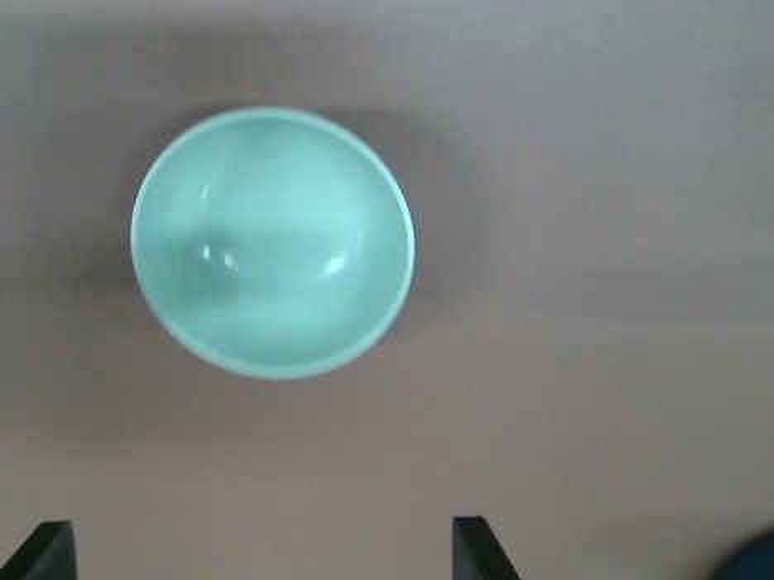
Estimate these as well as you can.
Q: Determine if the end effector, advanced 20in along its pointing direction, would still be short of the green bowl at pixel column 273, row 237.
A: No.
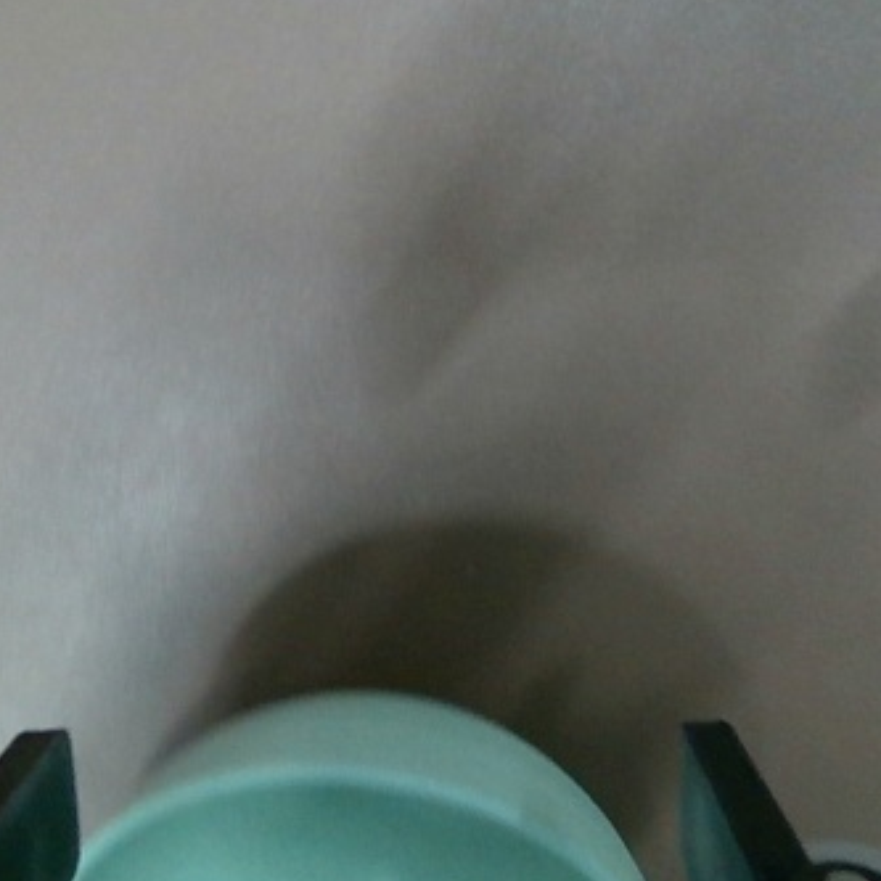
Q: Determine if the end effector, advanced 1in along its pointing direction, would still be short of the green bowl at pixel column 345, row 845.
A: Yes.
